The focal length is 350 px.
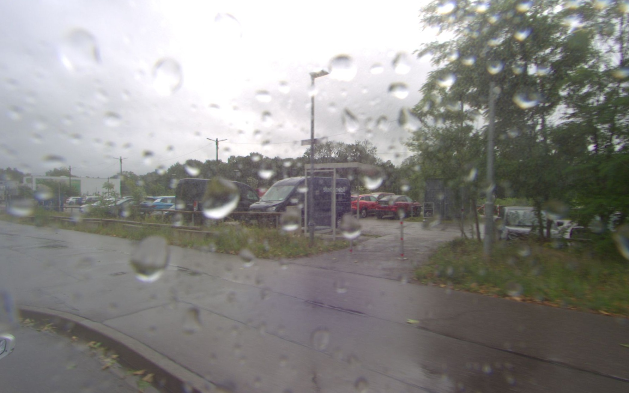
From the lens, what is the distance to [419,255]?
8.51 meters

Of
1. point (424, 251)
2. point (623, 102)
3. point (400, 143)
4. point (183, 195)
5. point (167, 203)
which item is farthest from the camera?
point (167, 203)

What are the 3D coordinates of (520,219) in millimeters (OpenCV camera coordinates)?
(7131, 754, 11842)

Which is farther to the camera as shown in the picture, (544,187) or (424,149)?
(424,149)

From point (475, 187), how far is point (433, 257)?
249 centimetres

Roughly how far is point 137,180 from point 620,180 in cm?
2069

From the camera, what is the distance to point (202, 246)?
9.19 metres

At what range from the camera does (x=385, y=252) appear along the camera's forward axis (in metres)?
8.82

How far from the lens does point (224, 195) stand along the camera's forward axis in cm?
1827

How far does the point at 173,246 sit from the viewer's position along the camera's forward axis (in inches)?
372

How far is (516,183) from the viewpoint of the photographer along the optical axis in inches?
366

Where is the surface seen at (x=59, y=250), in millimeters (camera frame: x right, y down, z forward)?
(-6725, 1371, 9257)

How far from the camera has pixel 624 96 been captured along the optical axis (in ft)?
20.3

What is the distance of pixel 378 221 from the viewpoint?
2114 centimetres

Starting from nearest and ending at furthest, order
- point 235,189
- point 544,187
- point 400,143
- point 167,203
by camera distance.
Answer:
1. point 544,187
2. point 400,143
3. point 235,189
4. point 167,203

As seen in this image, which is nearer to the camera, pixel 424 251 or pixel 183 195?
pixel 424 251

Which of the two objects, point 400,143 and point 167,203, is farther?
point 167,203

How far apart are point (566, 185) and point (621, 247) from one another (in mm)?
1683

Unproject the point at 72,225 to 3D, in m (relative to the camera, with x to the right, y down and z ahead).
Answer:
(-11.58, 1.36, 16.81)

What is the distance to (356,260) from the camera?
23.7ft

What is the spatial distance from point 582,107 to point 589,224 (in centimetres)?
237

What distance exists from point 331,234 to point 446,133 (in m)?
5.73

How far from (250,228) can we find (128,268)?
3.19 m
